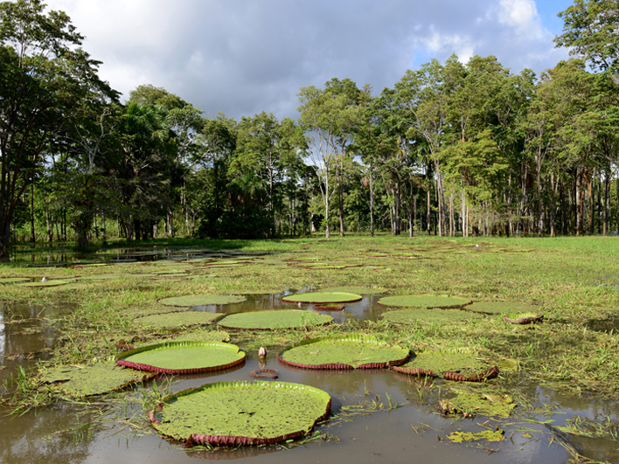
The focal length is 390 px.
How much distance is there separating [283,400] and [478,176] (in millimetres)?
28571

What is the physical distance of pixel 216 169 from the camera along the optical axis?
34298mm

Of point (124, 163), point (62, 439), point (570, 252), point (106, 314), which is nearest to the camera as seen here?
point (62, 439)

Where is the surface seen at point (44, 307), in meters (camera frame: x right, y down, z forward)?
(-3.93, 1.11, 5.72)

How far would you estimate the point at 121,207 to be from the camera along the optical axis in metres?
19.0

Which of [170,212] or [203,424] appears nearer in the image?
[203,424]

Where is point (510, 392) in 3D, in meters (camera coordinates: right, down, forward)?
(1.31, 1.05, 2.57)

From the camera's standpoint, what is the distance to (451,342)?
3.61 meters

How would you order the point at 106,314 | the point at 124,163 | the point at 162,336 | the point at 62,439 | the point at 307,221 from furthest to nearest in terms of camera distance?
1. the point at 307,221
2. the point at 124,163
3. the point at 106,314
4. the point at 162,336
5. the point at 62,439

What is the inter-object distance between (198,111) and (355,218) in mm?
21767

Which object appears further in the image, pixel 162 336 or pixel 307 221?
pixel 307 221

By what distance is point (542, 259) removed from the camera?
11.8m

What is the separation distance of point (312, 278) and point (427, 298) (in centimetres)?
329

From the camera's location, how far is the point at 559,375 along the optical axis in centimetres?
284

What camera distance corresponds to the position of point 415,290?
6.66 metres

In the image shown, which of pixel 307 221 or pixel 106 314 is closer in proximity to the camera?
pixel 106 314

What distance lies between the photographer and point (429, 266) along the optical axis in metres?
10.7

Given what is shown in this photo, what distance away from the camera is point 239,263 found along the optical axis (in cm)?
1213

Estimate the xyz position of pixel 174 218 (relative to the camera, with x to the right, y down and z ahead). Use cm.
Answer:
(-1403, -146, 4032)

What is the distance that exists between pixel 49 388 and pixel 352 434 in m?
2.09

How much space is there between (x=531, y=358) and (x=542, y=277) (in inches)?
215

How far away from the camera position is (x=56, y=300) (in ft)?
20.5

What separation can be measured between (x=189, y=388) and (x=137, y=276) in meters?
7.28
